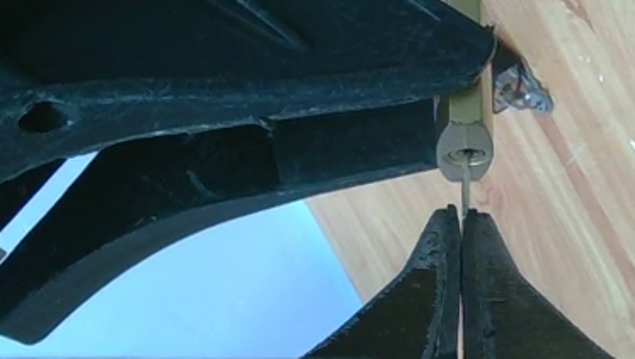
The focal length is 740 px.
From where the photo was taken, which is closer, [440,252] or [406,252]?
[440,252]

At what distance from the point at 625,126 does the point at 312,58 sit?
24.7 cm

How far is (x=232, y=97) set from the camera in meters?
0.137

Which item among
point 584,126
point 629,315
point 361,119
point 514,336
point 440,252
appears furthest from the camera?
point 629,315

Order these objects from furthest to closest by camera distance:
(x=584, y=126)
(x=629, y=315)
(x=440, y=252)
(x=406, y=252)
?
(x=406, y=252), (x=629, y=315), (x=584, y=126), (x=440, y=252)

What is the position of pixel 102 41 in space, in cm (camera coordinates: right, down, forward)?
(-3.9, -2.6, 14.5)

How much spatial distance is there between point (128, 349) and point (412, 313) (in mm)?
700

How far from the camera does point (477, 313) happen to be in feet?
0.292

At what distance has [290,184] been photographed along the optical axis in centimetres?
18.2

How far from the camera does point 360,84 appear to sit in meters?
0.139

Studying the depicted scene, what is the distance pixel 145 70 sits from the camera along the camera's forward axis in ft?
0.467

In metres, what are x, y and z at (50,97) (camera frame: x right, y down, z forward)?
(-0.043, -0.014, 0.131)

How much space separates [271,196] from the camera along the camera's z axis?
0.184m

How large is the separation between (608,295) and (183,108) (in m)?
0.348

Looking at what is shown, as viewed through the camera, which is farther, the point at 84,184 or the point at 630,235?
the point at 630,235

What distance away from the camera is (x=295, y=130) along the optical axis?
7.30 inches

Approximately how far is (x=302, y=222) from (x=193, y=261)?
117mm

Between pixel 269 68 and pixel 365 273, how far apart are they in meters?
0.630

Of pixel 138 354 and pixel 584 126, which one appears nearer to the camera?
pixel 584 126

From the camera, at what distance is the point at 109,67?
5.66 inches

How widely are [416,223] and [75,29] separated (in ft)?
1.535

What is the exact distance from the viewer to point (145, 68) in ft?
0.468

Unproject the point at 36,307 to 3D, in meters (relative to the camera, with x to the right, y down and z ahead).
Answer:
(-0.063, 0.029, 0.187)
